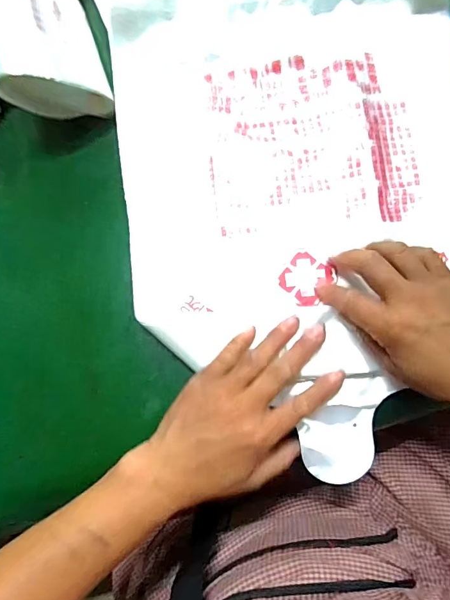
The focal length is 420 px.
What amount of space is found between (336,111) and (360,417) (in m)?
0.258

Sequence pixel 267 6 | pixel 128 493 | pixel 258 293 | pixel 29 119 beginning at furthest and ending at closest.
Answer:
pixel 29 119 > pixel 267 6 > pixel 258 293 > pixel 128 493

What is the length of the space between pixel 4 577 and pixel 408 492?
0.334 m

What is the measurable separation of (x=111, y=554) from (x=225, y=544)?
0.159 m

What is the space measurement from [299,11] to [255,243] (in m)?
0.210

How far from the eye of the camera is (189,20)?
0.391 metres

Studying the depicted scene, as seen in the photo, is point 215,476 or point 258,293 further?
point 258,293

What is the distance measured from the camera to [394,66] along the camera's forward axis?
1.204 feet

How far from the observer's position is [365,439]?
0.305 meters

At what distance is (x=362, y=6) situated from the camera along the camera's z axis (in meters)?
0.374

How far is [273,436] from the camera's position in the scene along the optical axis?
0.289 meters

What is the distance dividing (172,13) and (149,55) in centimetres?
4.1

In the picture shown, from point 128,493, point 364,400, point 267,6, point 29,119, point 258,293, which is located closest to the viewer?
point 128,493

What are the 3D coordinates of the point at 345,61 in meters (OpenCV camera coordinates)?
(0.105, -0.205, 0.368)

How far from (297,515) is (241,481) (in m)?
0.148

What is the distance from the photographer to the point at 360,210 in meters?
0.345

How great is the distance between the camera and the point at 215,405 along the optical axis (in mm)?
301

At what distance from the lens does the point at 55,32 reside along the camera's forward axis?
0.376 metres

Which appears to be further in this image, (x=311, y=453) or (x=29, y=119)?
(x=29, y=119)

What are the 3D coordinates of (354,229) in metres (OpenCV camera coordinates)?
(0.109, -0.057, 0.343)

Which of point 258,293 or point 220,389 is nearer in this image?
point 220,389

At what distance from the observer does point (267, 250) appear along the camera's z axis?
353 millimetres

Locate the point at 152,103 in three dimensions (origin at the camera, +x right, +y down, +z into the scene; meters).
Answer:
(-0.061, -0.169, 0.387)
